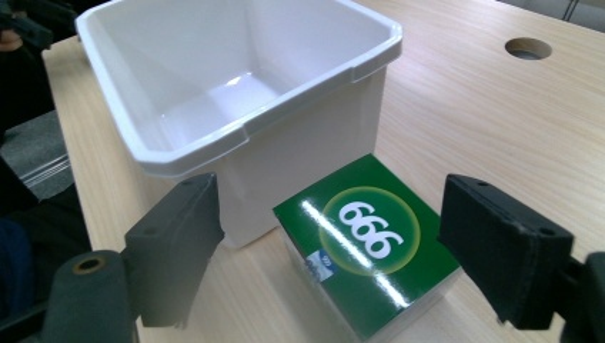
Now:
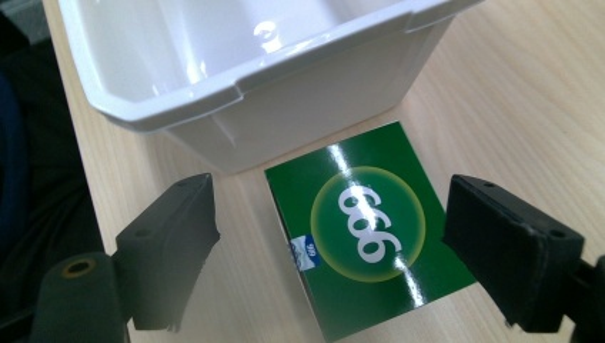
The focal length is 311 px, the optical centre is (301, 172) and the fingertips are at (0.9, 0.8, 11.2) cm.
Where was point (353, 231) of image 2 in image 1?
[358, 236]
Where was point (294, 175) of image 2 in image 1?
[298, 206]
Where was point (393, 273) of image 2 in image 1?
[400, 264]
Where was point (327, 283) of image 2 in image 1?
[346, 285]
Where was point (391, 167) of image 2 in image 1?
[378, 184]
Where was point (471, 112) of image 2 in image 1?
[432, 156]
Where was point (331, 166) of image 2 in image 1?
[327, 192]
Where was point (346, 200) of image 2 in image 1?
[345, 215]
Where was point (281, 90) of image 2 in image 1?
[276, 139]
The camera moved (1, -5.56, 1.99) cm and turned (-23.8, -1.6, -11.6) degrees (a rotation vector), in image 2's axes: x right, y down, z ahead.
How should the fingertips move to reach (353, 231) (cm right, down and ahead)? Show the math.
Same point in image 1: (358, 236)
Lens distortion: small
With the camera's turn undone = (358, 236) rotated by (23.8, 1.6, 11.6) degrees = (366, 117)
Parallax in y = 117 - 231 = -114 px
Pixels from centre = 117 - 172 = -55 px
Depth = (focal length * move down - pixels from centre * move ahead) / parallax = (311 * (-5.56) - (-55) * 1.99) / (-114) = (-1729.16 - (-109.45)) / (-114) = -1619.71 / (-114) = 14.2 cm
Right of the camera = (x - centre x) * depth / focal length = (353 - 301) * 14.2 / 311 = 2.4 cm
Down from the camera = (y - centre y) * depth / focal length = (231 - 172) * 14.2 / 311 = 2.7 cm
From the fingertips = (right, down, depth) - fingertips = (2.4, 2.7, 14.2) - (0.9, 0.8, 11.2) = (1.5, 1.9, 3.0) cm
Between the fingers? no
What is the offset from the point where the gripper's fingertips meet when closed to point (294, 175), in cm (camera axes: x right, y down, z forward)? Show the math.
Same point in image 1: (298, 206)
Lens distortion: small
With the camera's turn undone = (298, 206) rotated by (23.8, 1.6, 11.6) degrees = (313, 74)
Parallax in y = 74 - 175 = -101 px
Pixels from centre = 74 - 172 = -98 px
Depth = (focal length * move down - pixels from centre * move ahead) / parallax = (311 * (-5.56) - (-98) * 1.99) / (-101) = (-1729.16 - (-195.02)) / (-101) = -1534.14 / (-101) = 15.2 cm
Right of the camera = (x - centre x) * depth / focal length = (294 - 301) * 15.2 / 311 = -0.3 cm
Down from the camera = (y - centre y) * depth / focal length = (175 - 172) * 15.2 / 311 = 0.1 cm
From the fingertips = (right, down, depth) - fingertips = (-0.3, 0.1, 15.2) - (0.9, 0.8, 11.2) = (-1.2, -0.7, 4.0) cm
Between the fingers? no
